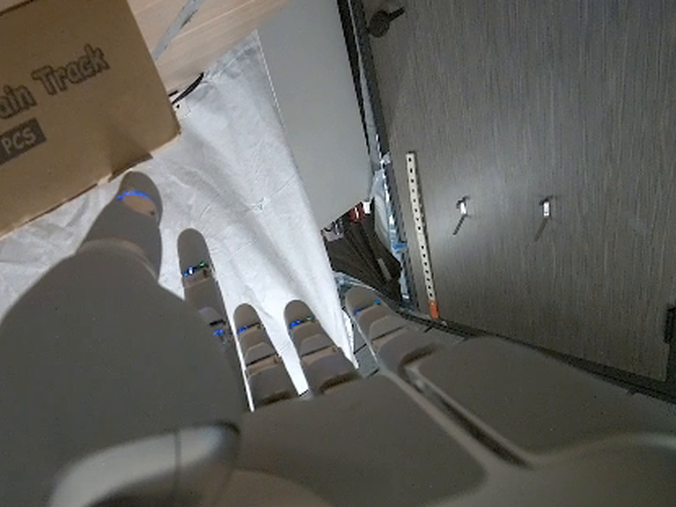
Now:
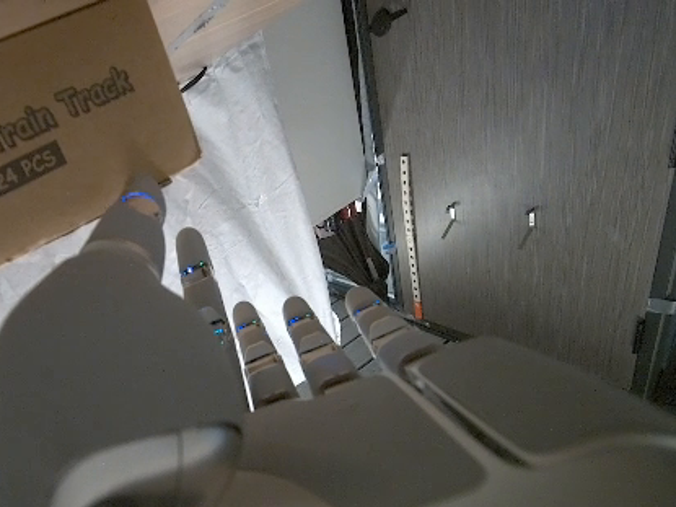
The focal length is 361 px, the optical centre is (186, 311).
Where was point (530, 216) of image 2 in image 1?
[544, 206]
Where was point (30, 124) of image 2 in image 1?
[9, 103]
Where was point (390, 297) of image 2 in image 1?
[403, 297]
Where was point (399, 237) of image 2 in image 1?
[410, 235]
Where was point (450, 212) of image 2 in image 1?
[461, 207]
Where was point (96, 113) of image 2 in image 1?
[73, 90]
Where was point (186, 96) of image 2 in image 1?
[184, 101]
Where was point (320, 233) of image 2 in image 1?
[328, 236]
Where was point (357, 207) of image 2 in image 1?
[365, 209]
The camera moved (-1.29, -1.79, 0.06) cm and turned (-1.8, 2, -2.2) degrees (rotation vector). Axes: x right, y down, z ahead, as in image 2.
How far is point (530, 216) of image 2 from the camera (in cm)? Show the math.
Match in image 1: (544, 206)
Lens distortion: small, but non-square pixels can throw off triangulation
Depth: about 132.9 cm
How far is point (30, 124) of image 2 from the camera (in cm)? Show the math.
Match in image 1: (9, 103)
Lens distortion: small, but non-square pixels can throw off triangulation
Depth: about 14.0 cm
